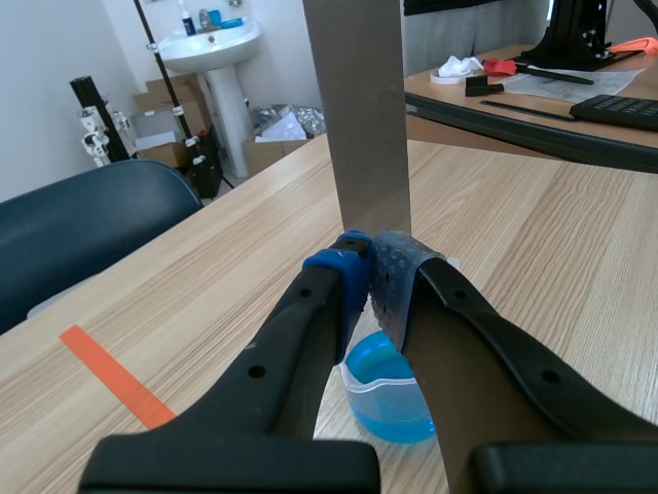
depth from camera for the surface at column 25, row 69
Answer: 173.7 cm
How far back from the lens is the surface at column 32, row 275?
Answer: 53.1 cm
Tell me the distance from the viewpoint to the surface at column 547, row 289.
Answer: 36.5 cm
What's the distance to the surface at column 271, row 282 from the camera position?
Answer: 43.0 cm
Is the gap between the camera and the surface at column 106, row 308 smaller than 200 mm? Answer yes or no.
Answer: no
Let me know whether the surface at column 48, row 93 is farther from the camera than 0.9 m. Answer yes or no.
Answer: yes
